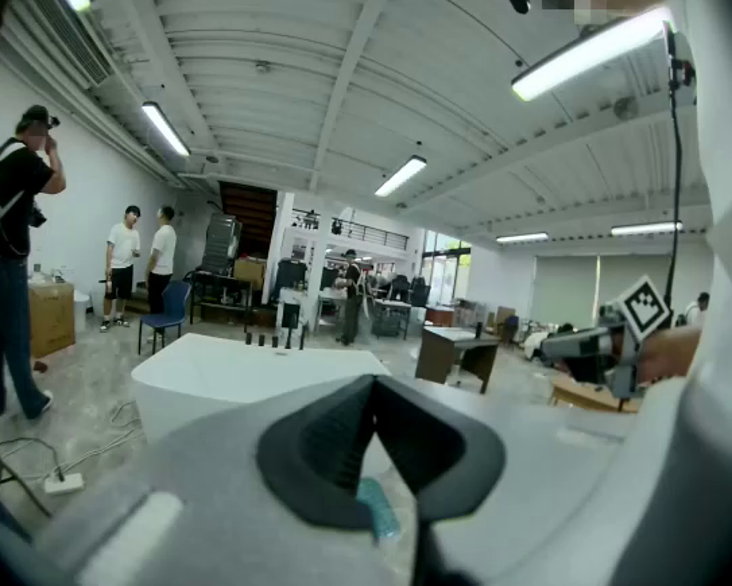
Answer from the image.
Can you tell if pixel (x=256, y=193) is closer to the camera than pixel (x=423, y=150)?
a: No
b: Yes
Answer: a
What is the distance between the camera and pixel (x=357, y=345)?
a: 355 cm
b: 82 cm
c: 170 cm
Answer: a
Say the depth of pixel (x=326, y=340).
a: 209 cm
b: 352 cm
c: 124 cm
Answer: b
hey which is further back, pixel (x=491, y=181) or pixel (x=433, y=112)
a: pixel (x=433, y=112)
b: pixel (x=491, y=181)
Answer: b
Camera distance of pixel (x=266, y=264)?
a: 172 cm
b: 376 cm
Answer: b
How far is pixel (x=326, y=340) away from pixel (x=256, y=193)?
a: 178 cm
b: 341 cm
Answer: b
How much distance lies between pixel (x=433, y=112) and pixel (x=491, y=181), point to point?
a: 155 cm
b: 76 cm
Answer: a
